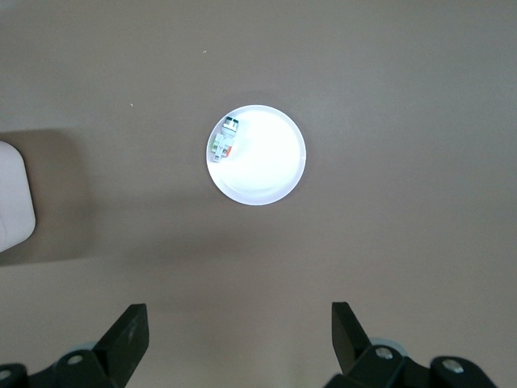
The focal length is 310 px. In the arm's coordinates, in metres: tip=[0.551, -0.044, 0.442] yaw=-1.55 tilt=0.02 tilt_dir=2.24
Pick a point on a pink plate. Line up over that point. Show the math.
Pink plate: at (270, 166)
Going straight down, the gripper lands at: (257, 196)
Offset right in the image ~ 0.025 m
Offset up in the image ~ 0.055 m
Image right, in the arm's axes = (cos(yaw), sin(yaw)) = (cos(-1.55), sin(-1.55)) = (0.021, -1.000)
Image up, in the arm's axes = (-sin(yaw), cos(yaw)) = (1.000, 0.021)
Move = offset right * image right + offset up * image up = 0.025 * (0.021, -1.000) + 0.055 * (1.000, 0.021) = (0.056, -0.024) m
Goal = tip + move = (0.551, -0.044) + (0.056, -0.024) = (0.607, -0.068) m
Distance to move = sqrt(0.056**2 + (-0.024)**2) = 0.061 m
Lined up to begin with (within 0.02 m)? 0.061 >= 0.02, so no
